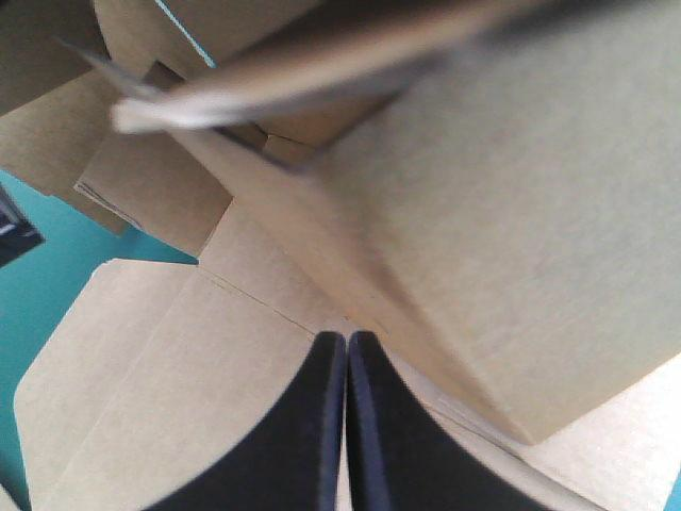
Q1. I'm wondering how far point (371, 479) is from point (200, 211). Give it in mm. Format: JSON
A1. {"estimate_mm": 298}

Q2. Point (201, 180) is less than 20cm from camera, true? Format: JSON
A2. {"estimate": false}

